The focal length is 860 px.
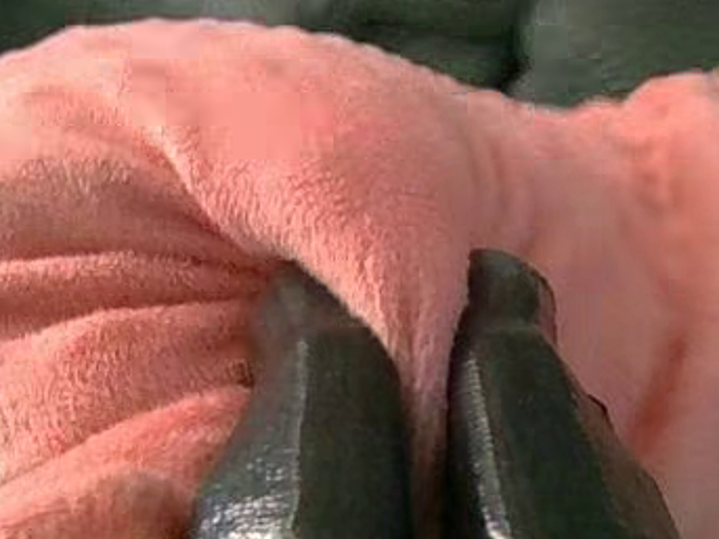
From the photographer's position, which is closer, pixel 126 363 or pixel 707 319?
pixel 126 363

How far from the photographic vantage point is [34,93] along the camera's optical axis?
4.75 inches

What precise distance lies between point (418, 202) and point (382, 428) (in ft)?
0.095

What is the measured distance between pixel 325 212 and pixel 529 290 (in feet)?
0.071

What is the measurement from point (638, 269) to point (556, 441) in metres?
0.070

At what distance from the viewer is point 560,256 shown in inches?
4.75

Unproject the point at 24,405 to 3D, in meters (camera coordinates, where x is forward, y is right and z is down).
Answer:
(0.090, -0.036, 0.015)

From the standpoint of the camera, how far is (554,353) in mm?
75

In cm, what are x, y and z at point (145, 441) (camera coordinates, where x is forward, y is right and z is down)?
(8.2, -2.1, 1.7)

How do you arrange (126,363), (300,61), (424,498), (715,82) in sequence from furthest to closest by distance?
(715,82) > (300,61) > (126,363) > (424,498)

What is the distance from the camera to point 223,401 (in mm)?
92

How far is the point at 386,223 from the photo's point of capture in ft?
0.275

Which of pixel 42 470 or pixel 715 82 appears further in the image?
pixel 715 82

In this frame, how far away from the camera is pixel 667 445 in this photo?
112 millimetres

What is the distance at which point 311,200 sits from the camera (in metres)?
0.088

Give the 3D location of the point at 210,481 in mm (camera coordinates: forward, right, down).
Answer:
(65, -11, 16)

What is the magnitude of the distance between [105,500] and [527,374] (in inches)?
1.41

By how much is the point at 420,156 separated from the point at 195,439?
0.127 feet

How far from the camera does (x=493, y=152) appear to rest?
123 millimetres

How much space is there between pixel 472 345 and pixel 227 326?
0.111 ft

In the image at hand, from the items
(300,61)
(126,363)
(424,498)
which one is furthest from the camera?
(300,61)

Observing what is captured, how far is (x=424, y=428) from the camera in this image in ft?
0.237
